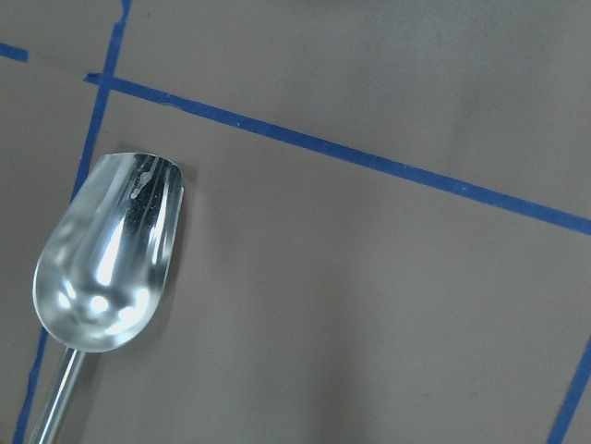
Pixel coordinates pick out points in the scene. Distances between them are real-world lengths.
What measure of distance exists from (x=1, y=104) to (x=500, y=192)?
399 millimetres

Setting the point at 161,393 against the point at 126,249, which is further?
the point at 161,393

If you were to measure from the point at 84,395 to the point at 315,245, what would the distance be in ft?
0.78

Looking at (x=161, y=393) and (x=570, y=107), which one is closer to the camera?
(x=570, y=107)

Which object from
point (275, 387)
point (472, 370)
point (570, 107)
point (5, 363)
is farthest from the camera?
point (5, 363)

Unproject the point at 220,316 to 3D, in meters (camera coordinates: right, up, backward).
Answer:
(-0.060, -0.076, -0.338)

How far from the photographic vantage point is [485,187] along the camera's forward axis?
299mm

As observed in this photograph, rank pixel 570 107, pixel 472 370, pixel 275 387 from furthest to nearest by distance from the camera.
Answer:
pixel 275 387 → pixel 472 370 → pixel 570 107

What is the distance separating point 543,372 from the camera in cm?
30.2

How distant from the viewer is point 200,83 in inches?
12.79

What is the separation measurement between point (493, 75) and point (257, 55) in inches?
6.59

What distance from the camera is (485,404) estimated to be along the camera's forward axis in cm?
31.1

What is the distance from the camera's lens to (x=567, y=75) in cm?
28.4

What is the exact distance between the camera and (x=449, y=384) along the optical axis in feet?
1.03

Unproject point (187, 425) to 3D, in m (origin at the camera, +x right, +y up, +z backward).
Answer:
(-0.089, -0.168, -0.350)

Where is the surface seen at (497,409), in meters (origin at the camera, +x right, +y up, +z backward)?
(0.146, -0.137, -0.310)

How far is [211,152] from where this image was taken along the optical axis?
1.077 feet

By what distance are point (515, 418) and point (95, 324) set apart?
1.033 ft

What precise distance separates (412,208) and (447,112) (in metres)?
0.07

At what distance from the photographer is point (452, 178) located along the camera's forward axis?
0.30 m

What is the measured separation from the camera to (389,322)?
0.32 meters

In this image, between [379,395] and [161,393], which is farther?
[161,393]

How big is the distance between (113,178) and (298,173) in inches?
5.47
